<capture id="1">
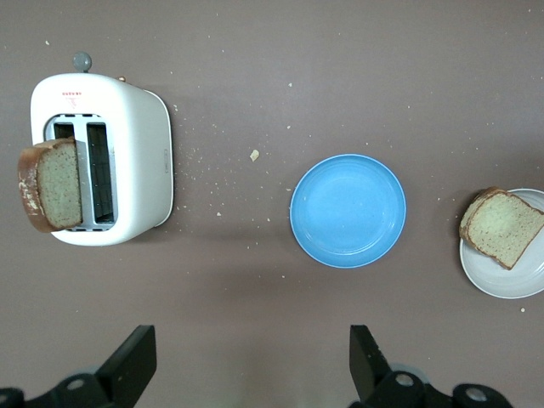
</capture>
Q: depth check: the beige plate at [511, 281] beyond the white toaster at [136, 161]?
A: yes
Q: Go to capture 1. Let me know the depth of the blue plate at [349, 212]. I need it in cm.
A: 58.0 centimetres
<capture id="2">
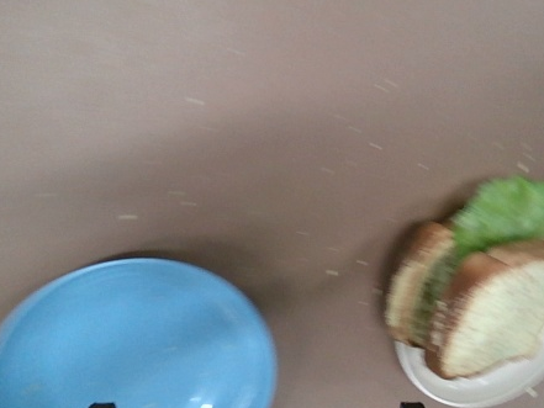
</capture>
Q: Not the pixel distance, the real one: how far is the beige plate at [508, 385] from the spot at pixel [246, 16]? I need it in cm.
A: 40.7 centimetres
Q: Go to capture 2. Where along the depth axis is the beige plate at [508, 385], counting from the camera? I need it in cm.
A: 44.4 centimetres
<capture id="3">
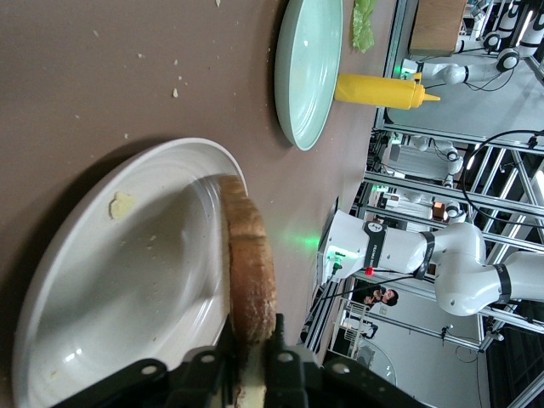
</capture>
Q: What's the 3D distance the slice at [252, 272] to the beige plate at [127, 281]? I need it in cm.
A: 10.6 centimetres
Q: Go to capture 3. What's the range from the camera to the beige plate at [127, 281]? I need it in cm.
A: 20.0 centimetres
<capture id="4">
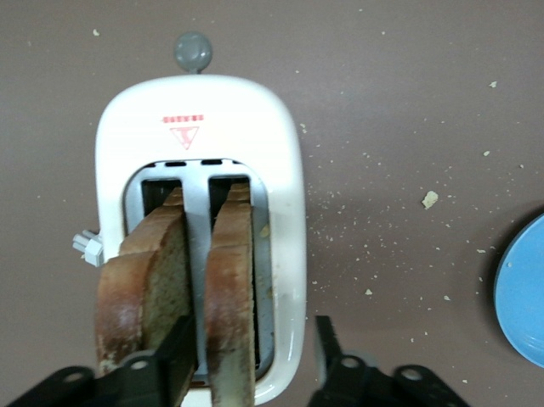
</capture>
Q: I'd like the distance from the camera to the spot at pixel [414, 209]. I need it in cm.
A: 35.6 centimetres
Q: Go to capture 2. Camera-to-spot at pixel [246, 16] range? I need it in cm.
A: 33.6 centimetres
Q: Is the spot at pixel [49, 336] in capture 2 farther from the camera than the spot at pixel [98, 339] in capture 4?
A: yes
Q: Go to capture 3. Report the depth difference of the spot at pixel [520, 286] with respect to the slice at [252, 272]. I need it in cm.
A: 60.4 centimetres
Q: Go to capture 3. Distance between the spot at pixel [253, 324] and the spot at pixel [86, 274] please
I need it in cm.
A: 9.8 centimetres
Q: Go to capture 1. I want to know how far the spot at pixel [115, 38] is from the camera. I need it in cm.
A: 54.0 centimetres
